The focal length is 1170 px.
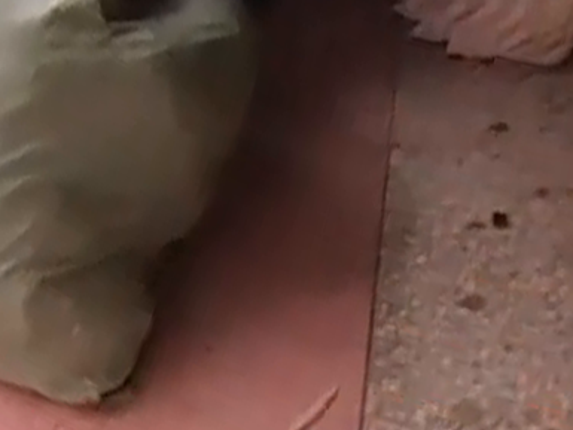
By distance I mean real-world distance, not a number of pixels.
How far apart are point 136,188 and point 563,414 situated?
49.8 cm

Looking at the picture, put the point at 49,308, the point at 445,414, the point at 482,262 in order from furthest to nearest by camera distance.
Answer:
1. the point at 482,262
2. the point at 445,414
3. the point at 49,308

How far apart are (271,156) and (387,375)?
28.1 cm

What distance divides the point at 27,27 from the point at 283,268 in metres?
0.42

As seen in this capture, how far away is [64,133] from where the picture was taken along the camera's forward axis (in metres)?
1.18

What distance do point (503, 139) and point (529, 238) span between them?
19.9 centimetres

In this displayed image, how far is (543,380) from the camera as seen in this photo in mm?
1262

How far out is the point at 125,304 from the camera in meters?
1.27

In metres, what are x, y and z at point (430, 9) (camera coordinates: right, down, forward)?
(0.215, -0.307, 1.778)

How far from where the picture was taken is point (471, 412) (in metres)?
1.22

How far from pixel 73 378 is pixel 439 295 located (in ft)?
1.48

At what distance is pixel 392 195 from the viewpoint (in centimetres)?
149.9

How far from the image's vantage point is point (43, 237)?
1.13m

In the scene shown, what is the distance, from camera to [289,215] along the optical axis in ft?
4.43

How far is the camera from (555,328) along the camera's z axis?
133.2 cm

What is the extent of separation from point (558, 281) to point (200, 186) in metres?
0.44

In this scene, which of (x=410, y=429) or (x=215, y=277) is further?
(x=215, y=277)

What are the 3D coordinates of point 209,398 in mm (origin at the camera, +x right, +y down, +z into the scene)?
(-89, 210, 1338)

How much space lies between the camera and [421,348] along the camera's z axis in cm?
129.2

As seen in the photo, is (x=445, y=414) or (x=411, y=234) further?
(x=411, y=234)

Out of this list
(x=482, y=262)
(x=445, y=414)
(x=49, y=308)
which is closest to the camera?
(x=49, y=308)

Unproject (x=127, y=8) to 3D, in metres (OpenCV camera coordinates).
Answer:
(-0.161, -0.209, 1.178)
